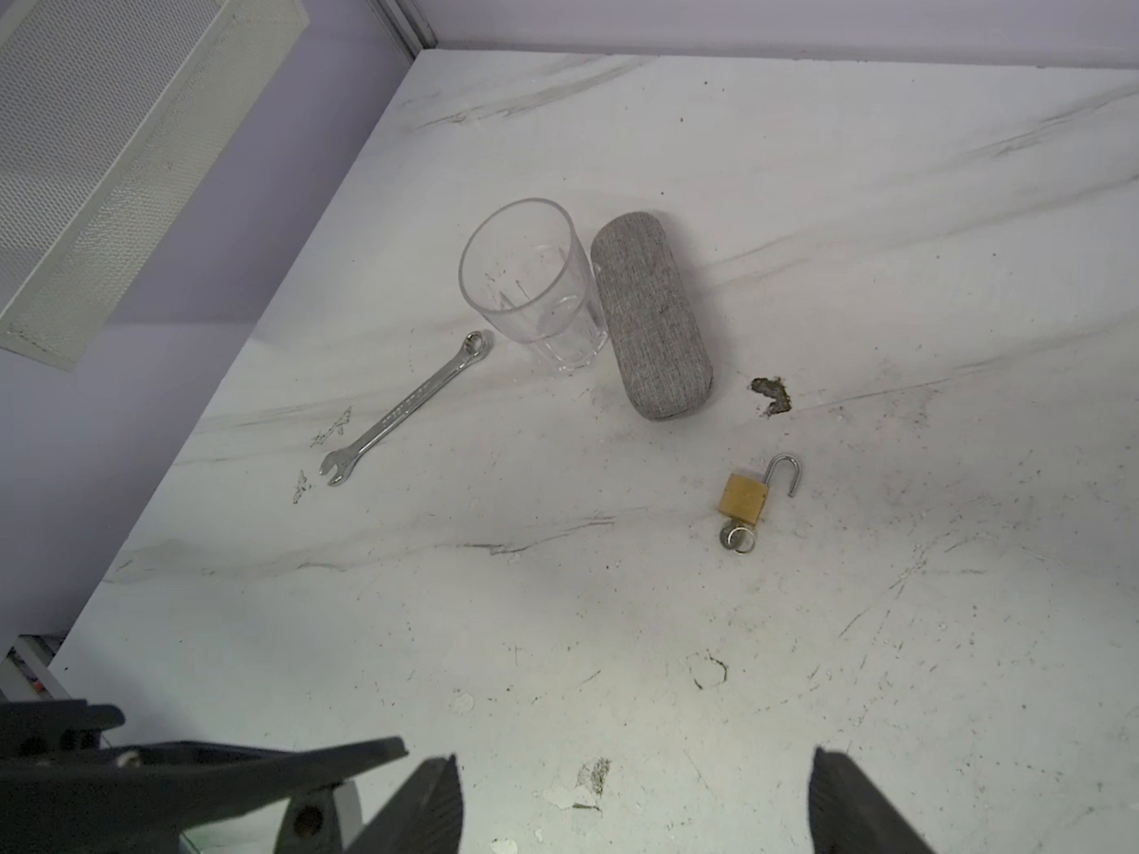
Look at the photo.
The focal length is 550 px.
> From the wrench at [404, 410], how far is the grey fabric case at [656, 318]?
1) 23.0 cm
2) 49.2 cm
1
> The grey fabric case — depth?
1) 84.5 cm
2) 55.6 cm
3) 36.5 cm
3
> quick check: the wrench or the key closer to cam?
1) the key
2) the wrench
1
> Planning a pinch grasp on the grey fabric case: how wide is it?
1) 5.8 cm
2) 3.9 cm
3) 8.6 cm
1
